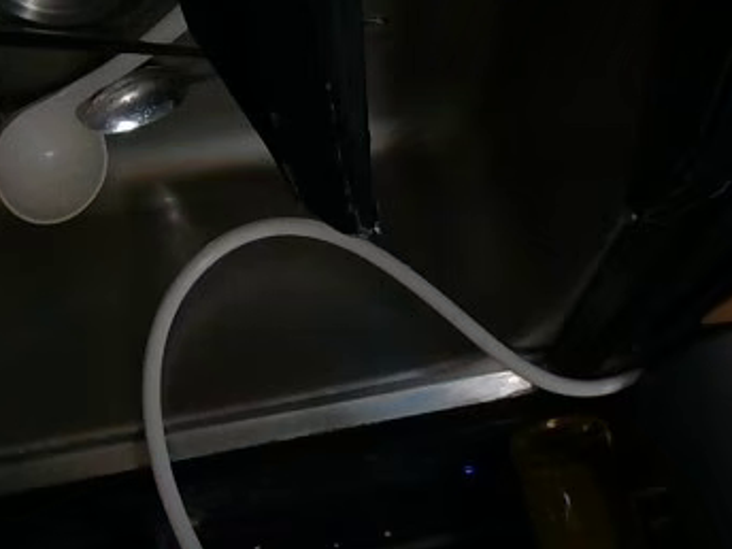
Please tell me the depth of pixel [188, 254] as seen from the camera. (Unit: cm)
The distance from the camera to pixel [188, 254] is 55.7 cm.
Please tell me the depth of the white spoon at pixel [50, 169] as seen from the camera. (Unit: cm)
The distance from the camera to the white spoon at pixel [50, 169] is 53.5 cm.
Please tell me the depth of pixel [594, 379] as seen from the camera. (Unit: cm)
The distance from the camera to pixel [594, 379] is 50.8 cm.
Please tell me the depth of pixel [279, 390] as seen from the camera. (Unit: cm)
The distance from the camera to pixel [279, 390] is 52.5 cm.
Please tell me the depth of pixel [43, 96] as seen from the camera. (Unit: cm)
The distance from the camera to pixel [43, 96] is 51.9 cm.
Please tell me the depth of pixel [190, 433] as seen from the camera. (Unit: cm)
The distance from the camera to pixel [190, 433] is 51.2 cm.
